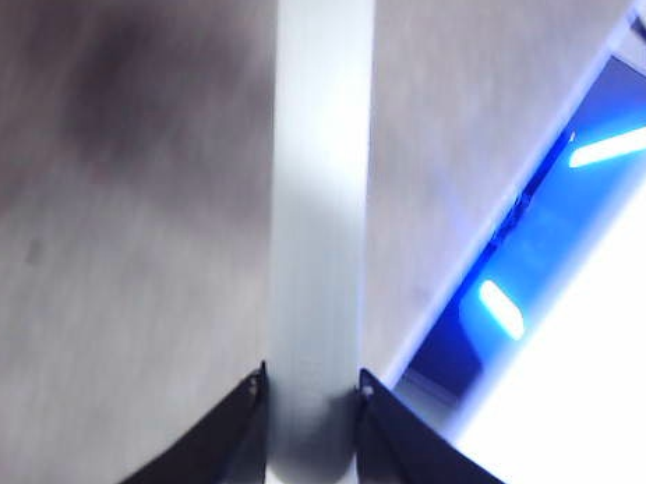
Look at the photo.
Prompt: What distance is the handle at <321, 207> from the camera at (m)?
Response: 0.11 m.

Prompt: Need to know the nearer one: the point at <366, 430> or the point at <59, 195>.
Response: The point at <366, 430>.

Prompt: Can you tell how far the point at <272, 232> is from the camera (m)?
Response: 0.11 m.

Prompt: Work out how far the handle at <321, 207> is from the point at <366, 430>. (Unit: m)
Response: 0.04 m.

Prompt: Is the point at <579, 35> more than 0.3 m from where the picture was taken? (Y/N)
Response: N.

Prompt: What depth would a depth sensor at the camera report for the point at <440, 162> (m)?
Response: 0.25 m.

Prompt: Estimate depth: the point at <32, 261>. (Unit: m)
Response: 0.26 m.

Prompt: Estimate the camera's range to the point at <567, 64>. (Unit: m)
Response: 0.25 m.

